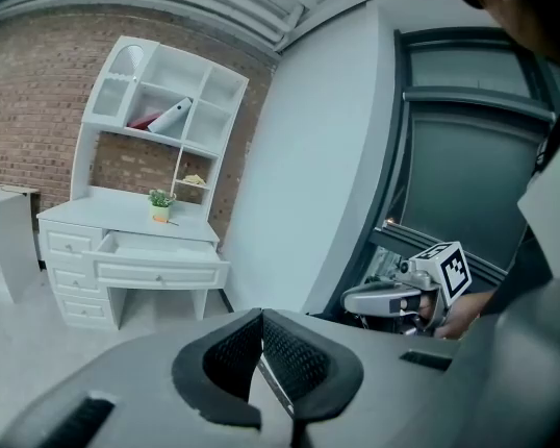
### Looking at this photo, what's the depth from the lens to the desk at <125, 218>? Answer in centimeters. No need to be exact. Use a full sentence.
Looking through the camera, the desk at <125, 218> is about 63 cm away.

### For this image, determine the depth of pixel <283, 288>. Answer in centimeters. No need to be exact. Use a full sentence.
Seen from the camera, pixel <283, 288> lies at a depth of 83 cm.

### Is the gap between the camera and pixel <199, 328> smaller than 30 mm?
Nope

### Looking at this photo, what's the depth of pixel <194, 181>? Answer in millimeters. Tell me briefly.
In camera coordinates, pixel <194, 181> has a depth of 999 mm.

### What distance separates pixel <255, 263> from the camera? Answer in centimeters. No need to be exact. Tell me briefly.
The camera sees pixel <255, 263> at a depth of 108 cm.

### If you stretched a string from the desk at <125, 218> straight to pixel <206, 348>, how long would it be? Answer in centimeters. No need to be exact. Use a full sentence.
In the real scene, the desk at <125, 218> and pixel <206, 348> are separated by 101 cm, point to point.

